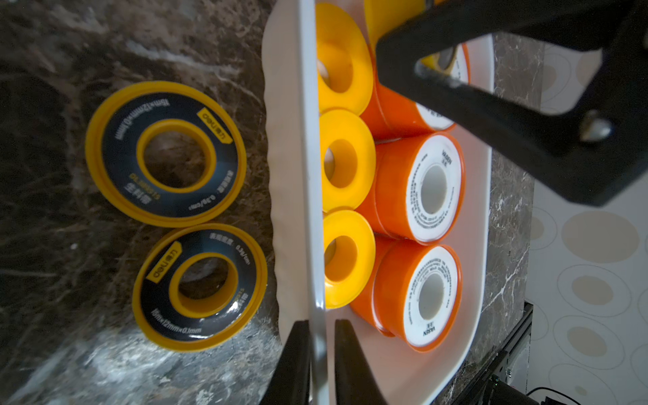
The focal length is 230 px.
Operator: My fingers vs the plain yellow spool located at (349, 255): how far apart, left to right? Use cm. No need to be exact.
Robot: Right 2 cm
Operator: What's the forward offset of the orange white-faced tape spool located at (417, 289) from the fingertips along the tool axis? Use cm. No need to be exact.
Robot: 5 cm
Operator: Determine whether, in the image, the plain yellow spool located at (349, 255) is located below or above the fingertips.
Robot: Above
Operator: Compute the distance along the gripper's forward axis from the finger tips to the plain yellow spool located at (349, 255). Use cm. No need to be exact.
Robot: 5 cm
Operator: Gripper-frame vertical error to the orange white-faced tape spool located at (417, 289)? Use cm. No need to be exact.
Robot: Down 3 cm
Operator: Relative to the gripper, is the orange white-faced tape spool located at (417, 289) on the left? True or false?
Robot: False
